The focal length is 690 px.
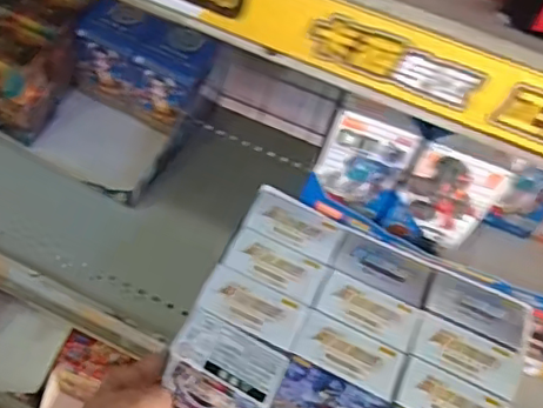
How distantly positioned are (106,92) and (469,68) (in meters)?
0.50

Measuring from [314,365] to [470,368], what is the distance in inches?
4.26

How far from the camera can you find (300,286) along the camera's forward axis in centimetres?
50.7

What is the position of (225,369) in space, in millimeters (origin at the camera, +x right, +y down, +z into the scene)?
(-31, 107, 450)

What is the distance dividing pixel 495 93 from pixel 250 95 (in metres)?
0.50

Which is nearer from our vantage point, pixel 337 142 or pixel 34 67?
pixel 337 142

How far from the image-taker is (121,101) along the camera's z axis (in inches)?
27.92

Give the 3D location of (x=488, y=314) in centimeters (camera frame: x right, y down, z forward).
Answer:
(15.4, 8.0, 53.5)

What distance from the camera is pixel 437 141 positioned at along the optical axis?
1.536 ft

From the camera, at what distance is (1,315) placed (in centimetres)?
85.6

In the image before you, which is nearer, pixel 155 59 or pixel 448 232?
pixel 448 232

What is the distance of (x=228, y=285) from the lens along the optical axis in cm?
49.0

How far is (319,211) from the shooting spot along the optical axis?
21.73 inches

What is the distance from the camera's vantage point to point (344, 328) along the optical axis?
49.3 centimetres

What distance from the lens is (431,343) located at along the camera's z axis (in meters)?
0.51

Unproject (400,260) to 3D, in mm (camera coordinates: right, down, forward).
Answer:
(95, 43, 550)

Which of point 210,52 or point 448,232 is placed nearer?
point 448,232

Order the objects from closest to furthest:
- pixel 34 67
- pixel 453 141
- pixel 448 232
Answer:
pixel 453 141 → pixel 448 232 → pixel 34 67

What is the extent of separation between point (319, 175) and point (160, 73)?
217 millimetres

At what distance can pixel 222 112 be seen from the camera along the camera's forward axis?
778mm

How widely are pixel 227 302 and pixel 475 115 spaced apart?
0.811 feet

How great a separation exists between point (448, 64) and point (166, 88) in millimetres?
429

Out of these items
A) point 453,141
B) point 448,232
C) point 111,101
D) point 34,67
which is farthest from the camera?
point 111,101
